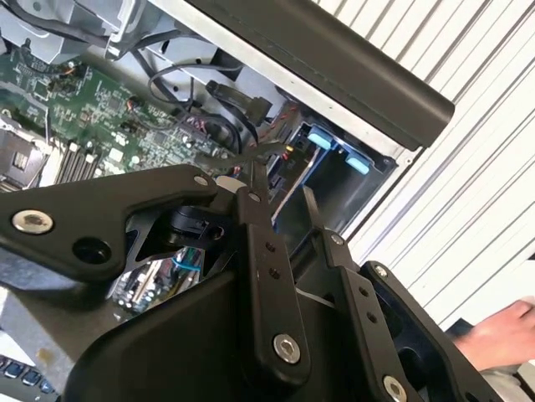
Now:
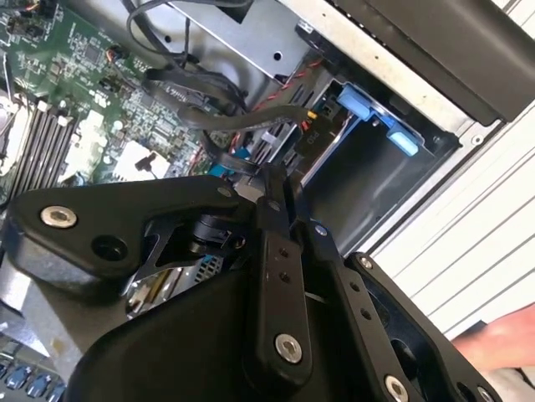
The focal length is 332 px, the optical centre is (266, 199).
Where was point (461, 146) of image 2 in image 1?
[397, 165]
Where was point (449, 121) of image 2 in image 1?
[387, 148]
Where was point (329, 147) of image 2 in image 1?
[305, 171]
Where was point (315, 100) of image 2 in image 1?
[292, 136]
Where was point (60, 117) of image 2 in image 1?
[88, 155]
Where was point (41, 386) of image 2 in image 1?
hidden
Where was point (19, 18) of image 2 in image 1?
[57, 79]
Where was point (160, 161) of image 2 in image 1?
hidden
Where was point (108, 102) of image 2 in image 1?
[126, 141]
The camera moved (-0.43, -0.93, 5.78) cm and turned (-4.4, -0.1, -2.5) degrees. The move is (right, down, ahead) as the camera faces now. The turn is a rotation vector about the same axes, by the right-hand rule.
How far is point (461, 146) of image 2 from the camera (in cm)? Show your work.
Same point in image 1: (397, 165)
Lens distortion: small
Without the rotation = (397, 165) rotated by (4.4, 0.1, 2.5) degrees = (401, 145)
Disparity in x = 401 − 461 = -60 px
Pixels from centre = 401 − 266 = 135 px
Depth = (focal length × move right − pixels from centre × move ahead) ÷ disparity = (332 × (-0.43) − 135 × 5.78) ÷ (-60) = (-142.76 − 780.3) ÷ (-60) = -923.06 ÷ (-60) = 15.4 cm
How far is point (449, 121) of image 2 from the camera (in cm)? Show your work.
Same point in image 1: (387, 148)
Lens distortion: small
Without the rotation = (387, 148) rotated by (4.4, 0.1, 2.5) degrees = (392, 127)
Disparity in x = 392 − 449 = -57 px
Pixels from centre = 392 − 266 = 126 px
Depth = (focal length × move right − pixels from centre × move ahead) ÷ disparity = (332 × (-0.43) − 126 × 5.78) ÷ (-57) = (-142.76 − 728.28) ÷ (-57) = -871.04 ÷ (-57) = 15.3 cm
